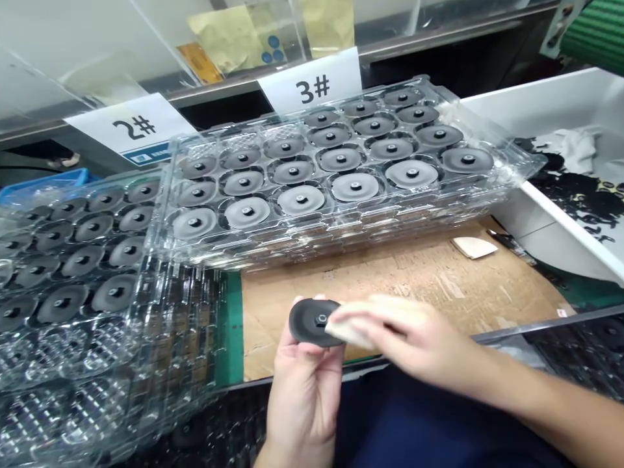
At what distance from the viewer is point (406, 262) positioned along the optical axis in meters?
0.34

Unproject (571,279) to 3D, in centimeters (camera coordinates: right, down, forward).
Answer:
(39.2, 9.1, 25.5)

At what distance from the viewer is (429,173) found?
23.9cm

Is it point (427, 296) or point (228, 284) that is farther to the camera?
point (228, 284)

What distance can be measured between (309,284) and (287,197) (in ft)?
0.69

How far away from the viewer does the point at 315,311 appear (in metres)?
0.20

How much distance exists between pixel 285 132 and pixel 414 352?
45.5 centimetres

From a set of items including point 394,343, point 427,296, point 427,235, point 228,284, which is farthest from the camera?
point 228,284

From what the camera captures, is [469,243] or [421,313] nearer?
[421,313]

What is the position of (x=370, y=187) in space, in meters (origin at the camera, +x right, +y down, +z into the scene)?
(0.077, -0.079, 0.252)

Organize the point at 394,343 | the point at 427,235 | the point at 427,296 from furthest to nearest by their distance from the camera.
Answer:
the point at 427,235 → the point at 427,296 → the point at 394,343

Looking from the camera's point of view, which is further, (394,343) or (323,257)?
(323,257)

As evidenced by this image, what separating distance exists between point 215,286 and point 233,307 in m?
0.06

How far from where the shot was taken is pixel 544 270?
272 mm

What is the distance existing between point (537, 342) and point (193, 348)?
0.72m

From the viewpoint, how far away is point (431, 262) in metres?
0.33

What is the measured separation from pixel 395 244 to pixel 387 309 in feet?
0.77

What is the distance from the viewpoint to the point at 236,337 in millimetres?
361

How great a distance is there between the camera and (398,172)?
0.25 meters

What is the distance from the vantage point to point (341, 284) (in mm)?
353

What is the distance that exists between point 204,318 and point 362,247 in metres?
0.29

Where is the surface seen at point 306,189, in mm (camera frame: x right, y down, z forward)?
(-5, -79, 274)

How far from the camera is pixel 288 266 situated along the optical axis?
0.39 meters
